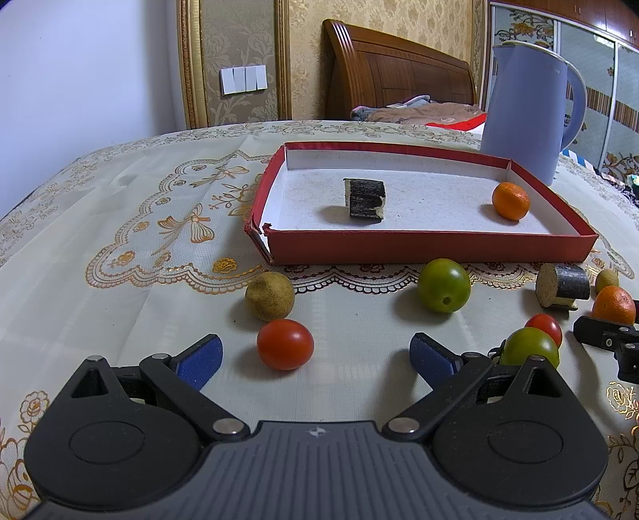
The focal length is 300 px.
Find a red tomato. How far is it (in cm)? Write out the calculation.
Pixel: (284, 343)
Edge pixels: (256, 344), (313, 344)
Span in pixels = 313 - 256 = 57 px
Real span ≈ 2.8 cm
Depth = focal length × real span / span in pixels = 300 × 2.8 / 57 = 14.7 cm
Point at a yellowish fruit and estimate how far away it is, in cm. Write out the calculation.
Pixel: (269, 295)
Edge pixels: (245, 301), (294, 291)
Span in pixels = √((294 - 245)² + (301 - 291)²) = 50 px
Real span ≈ 2.8 cm
Depth = focal length × real span / span in pixels = 300 × 2.8 / 50 = 16.8 cm
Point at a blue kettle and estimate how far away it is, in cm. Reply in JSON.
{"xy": [524, 131], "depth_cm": 35.3}
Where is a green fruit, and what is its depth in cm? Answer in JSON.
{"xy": [444, 282], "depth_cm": 16.4}
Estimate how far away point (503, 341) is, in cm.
14.6
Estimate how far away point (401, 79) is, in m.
1.318
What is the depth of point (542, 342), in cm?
11.9
